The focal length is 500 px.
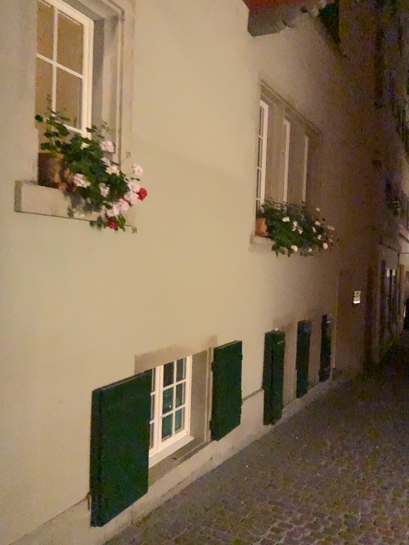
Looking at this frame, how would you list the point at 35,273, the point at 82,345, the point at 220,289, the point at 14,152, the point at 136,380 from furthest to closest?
the point at 220,289
the point at 136,380
the point at 82,345
the point at 35,273
the point at 14,152

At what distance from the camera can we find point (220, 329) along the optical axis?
15.2 feet

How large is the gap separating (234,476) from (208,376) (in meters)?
0.87

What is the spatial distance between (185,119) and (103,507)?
2806mm

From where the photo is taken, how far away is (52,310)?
270 centimetres

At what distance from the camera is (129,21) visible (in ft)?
10.2

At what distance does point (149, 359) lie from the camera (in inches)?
143

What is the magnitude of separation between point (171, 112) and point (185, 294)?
143cm

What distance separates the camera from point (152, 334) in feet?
12.0

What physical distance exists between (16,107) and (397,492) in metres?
3.97

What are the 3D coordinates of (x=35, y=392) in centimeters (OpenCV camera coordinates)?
(-88, 63, 261)

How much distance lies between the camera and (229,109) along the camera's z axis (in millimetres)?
4592

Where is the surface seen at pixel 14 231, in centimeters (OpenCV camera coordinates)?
(-93, -20, 243)

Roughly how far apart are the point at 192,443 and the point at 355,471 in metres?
1.48

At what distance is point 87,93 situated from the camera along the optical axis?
3.14 metres

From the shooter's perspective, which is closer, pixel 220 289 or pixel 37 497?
pixel 37 497

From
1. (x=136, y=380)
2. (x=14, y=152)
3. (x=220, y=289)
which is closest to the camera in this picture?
(x=14, y=152)

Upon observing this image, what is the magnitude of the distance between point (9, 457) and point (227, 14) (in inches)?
155

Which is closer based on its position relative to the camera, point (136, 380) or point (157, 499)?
point (136, 380)

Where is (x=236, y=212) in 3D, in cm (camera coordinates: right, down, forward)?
(31, -58, 481)

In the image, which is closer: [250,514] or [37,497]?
[37,497]

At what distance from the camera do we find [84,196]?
8.81ft

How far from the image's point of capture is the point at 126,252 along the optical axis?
3.31m
